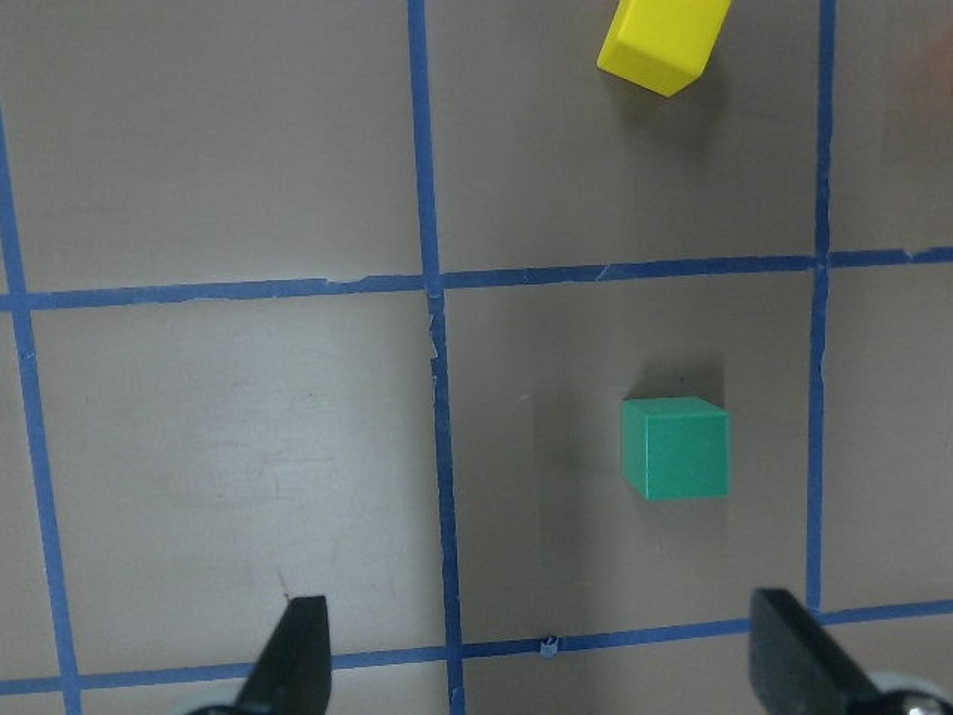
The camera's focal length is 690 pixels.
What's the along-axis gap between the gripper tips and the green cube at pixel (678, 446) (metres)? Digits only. 0.227
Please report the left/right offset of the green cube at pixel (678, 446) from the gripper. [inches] right by 3.8
